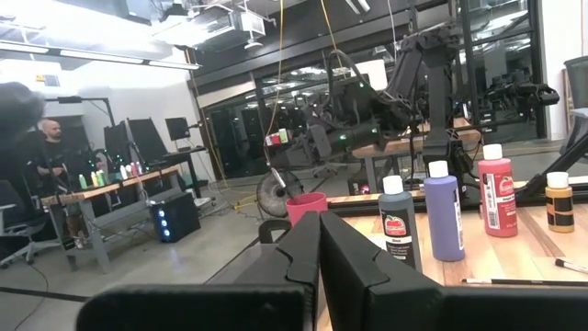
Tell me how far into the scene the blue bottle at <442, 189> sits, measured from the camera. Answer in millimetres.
About 471 mm.
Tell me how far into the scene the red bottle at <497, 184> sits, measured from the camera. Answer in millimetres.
About 502 mm.
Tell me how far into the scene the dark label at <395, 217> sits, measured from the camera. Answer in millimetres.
About 435 mm.
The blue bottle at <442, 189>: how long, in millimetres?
About 165 mm.
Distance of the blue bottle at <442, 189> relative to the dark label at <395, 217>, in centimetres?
About 10.2 cm.
